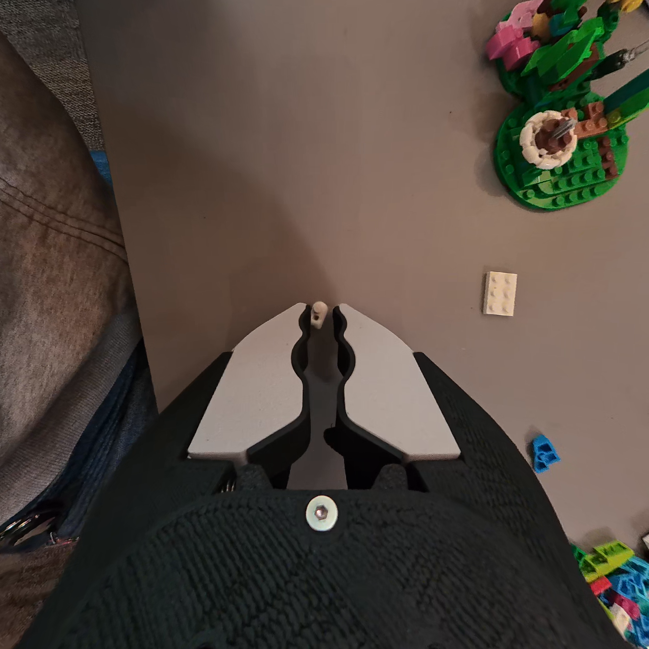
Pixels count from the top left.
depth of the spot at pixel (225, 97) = 145 millimeters
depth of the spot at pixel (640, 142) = 162 millimeters
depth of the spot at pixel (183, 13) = 142 millimeters
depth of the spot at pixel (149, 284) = 144 millimeters
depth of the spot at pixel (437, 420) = 72 millimeters
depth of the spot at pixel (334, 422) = 152 millimeters
